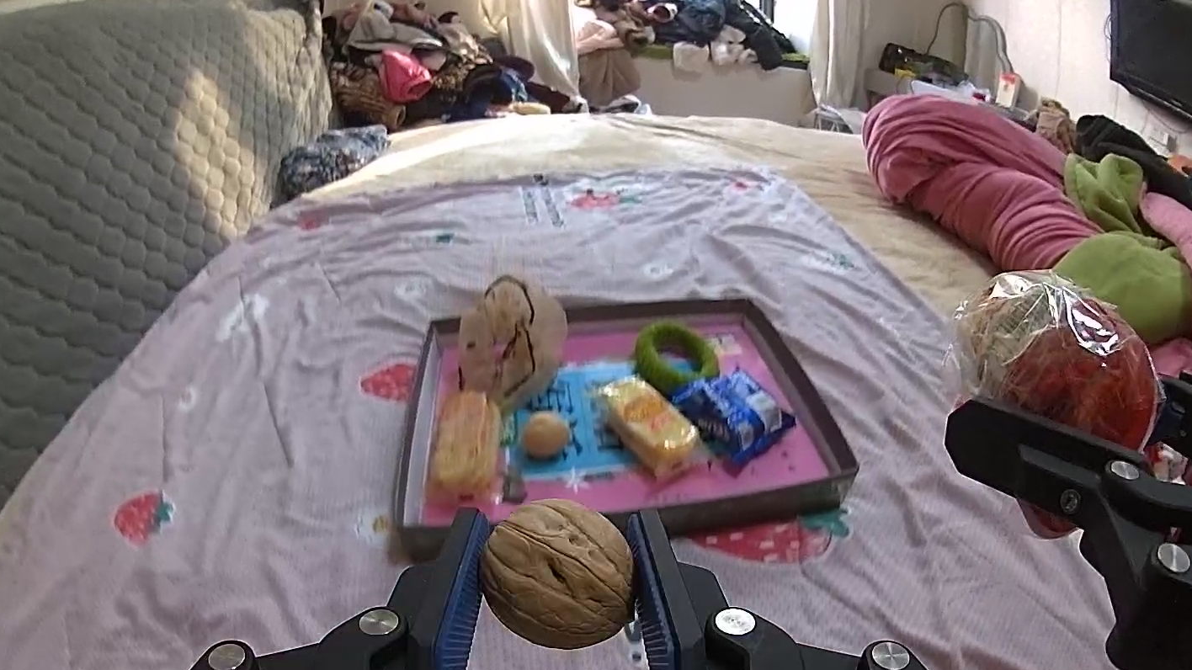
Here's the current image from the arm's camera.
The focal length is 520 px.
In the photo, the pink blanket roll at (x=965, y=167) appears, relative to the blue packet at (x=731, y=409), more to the right.
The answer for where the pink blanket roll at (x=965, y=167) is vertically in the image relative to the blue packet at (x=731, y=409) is up.
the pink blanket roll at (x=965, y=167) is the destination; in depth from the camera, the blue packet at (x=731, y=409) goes farther
